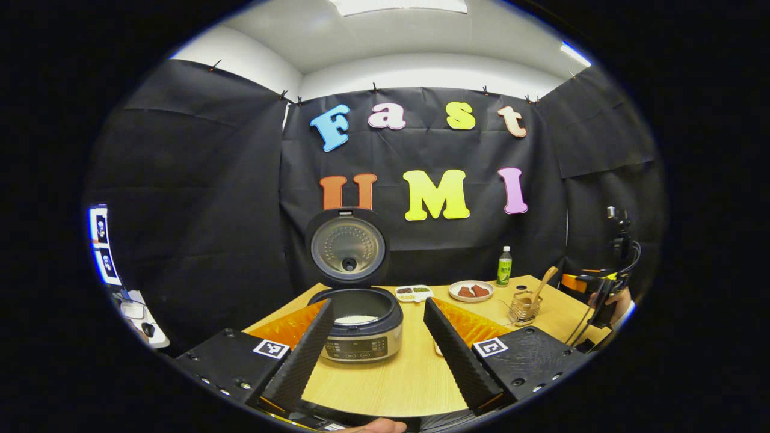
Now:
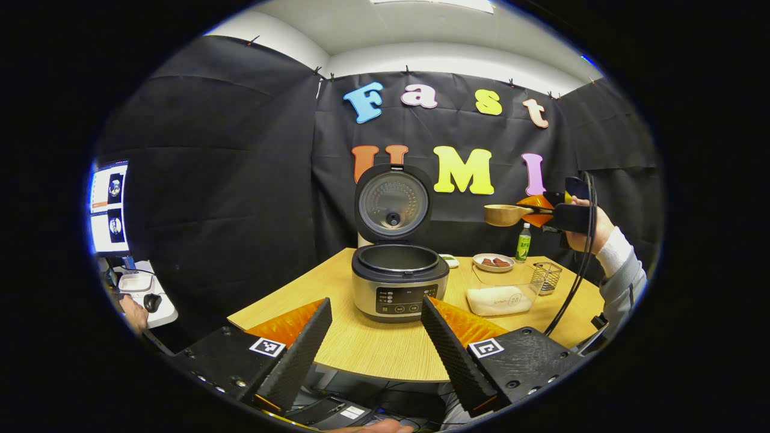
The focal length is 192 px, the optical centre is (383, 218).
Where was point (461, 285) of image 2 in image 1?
hidden
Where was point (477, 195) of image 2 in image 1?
[452, 220]
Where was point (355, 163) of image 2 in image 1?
[323, 195]
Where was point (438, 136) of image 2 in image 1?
[407, 160]
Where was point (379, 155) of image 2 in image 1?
[348, 186]
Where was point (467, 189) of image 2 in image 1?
[440, 214]
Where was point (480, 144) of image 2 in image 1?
[452, 163]
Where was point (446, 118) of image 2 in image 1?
[416, 138]
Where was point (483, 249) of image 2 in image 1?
[462, 276]
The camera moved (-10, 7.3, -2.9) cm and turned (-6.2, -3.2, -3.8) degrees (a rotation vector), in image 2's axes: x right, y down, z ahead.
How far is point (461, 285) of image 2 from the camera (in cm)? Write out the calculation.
Same point in image 1: hidden, so can't triangulate
Estimated depth ≈ 56.0 cm
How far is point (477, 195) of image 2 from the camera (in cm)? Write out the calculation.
Same point in image 1: (452, 220)
Lens distortion: too large to triangulate
Estimated depth ≈ 93.0 cm
